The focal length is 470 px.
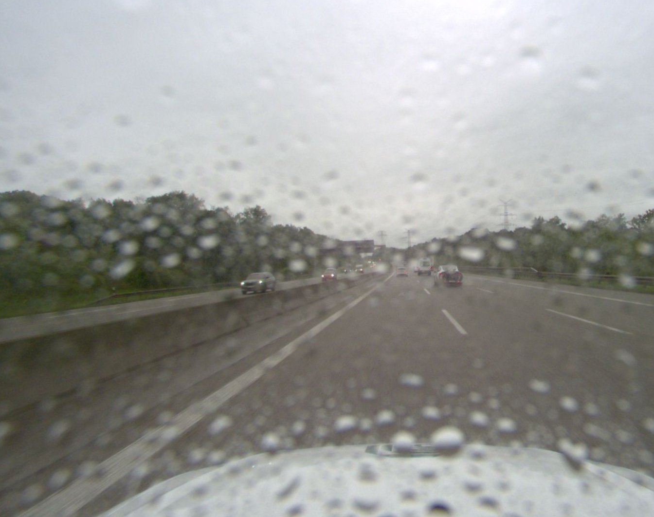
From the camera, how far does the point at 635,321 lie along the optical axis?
430 inches

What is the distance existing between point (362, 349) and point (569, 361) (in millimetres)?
3616

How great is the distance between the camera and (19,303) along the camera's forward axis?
35263mm

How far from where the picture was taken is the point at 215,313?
11.8 m

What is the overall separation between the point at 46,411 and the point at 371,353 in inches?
181

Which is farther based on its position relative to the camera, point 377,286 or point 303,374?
point 377,286

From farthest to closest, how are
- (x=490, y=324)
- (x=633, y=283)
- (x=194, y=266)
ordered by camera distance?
(x=194, y=266), (x=633, y=283), (x=490, y=324)

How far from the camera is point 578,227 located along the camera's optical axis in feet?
180

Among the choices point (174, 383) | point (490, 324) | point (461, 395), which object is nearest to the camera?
point (461, 395)

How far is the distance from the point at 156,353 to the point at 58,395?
2458 millimetres

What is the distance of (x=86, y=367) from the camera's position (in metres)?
7.15

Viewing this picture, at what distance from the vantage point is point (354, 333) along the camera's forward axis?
10960 millimetres

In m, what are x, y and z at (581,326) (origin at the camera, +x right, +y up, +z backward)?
(6.15, -1.63, -10.52)

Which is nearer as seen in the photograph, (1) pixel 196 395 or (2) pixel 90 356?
(1) pixel 196 395

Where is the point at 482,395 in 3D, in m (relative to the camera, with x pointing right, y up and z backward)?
(1.87, -1.60, -5.34)

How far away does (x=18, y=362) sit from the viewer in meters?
6.18

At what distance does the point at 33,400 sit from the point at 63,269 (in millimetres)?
40239

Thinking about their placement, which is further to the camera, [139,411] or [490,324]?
[490,324]

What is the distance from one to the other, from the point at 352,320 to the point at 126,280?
41602 mm

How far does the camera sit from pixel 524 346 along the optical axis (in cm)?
822

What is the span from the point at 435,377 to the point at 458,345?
8.14ft

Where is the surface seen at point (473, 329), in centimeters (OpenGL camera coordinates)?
(349, -165, -1060)

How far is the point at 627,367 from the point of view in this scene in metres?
6.22
